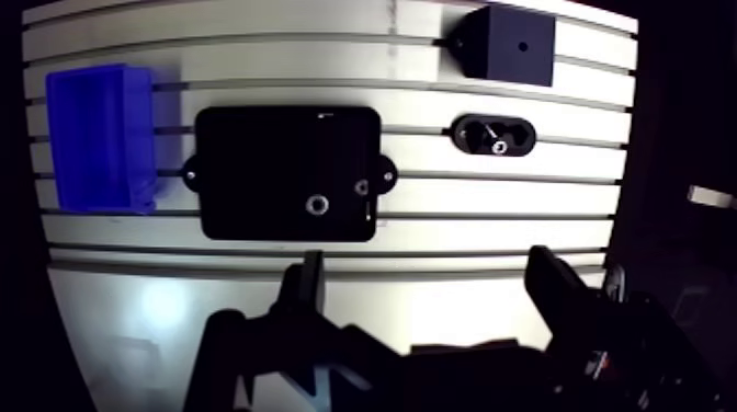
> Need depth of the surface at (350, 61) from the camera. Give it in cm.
~42.9 cm
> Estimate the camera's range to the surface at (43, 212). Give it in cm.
~46.6 cm
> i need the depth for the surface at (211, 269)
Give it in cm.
~50.0 cm
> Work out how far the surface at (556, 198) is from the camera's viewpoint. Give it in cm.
~49.4 cm
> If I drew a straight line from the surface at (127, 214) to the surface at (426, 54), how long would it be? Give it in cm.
~40.2 cm
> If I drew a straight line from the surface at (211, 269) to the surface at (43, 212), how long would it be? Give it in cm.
~26.3 cm
